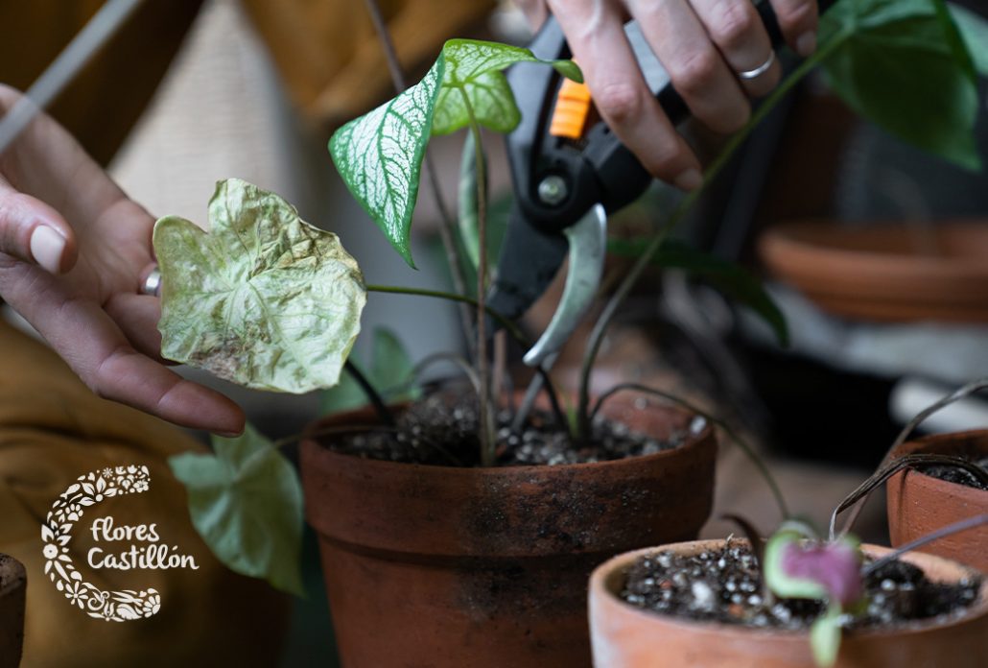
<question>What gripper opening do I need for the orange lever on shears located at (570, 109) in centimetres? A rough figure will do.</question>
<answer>1</answer>
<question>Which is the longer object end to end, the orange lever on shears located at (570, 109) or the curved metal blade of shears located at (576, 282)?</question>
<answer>curved metal blade of shears</answer>
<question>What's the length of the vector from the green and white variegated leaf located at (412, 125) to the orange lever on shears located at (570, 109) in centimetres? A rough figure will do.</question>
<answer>11</answer>
